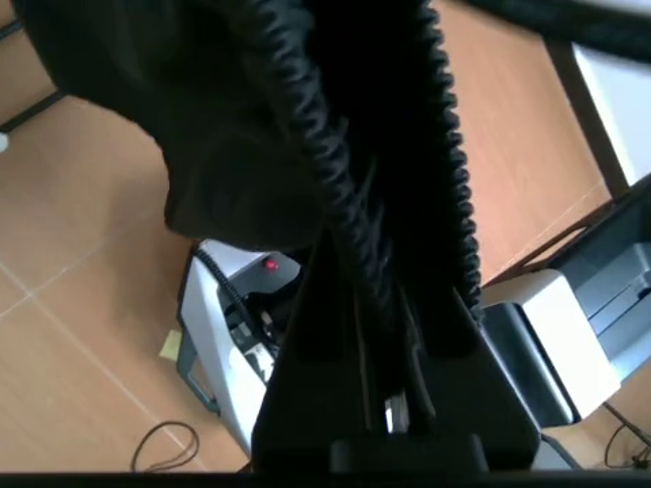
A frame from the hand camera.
Can you tell how far point x=514, y=103 is from the camera? From the look of it, point x=514, y=103 is 1410 millimeters from the camera.
What's the 3D distance point x=559, y=353 to point x=650, y=300? A string stretched from point x=559, y=353 to point x=650, y=300 would measure 110 millimeters.
Estimate the real-world distance between point x=514, y=103 and point x=533, y=362. Point x=514, y=103 and point x=533, y=362 sit about 1240 millimeters from each other.
